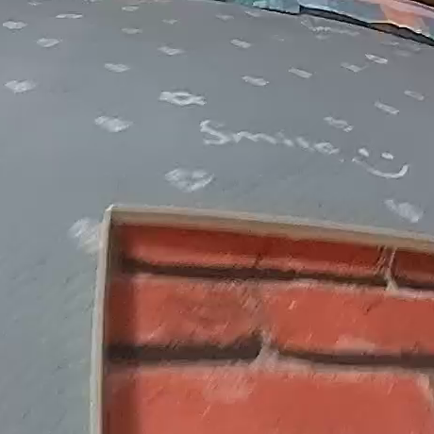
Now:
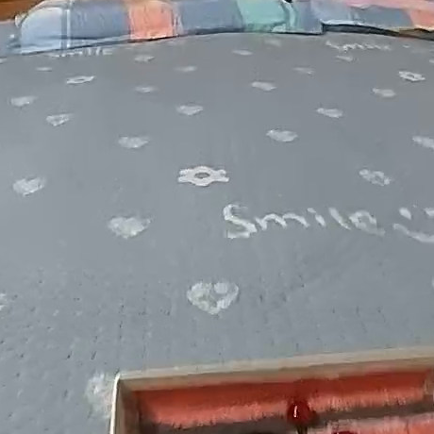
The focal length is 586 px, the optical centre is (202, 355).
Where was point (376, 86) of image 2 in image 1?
[345, 61]
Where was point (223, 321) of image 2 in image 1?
[198, 195]
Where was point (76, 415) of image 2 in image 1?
[60, 247]
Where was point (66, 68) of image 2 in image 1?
[56, 6]
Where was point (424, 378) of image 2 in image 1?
[377, 258]
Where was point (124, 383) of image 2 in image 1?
[114, 213]
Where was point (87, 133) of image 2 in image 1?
[75, 55]
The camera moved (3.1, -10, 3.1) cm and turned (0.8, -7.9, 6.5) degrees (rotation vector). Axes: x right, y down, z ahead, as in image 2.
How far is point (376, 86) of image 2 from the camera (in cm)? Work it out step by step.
Same point in image 1: (345, 61)
Lens distortion: too large to triangulate
Estimated depth ≈ 87.8 cm
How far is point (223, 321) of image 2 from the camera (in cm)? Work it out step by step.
Same point in image 1: (198, 195)
Lens distortion: too large to triangulate
Estimated depth ≈ 43.8 cm
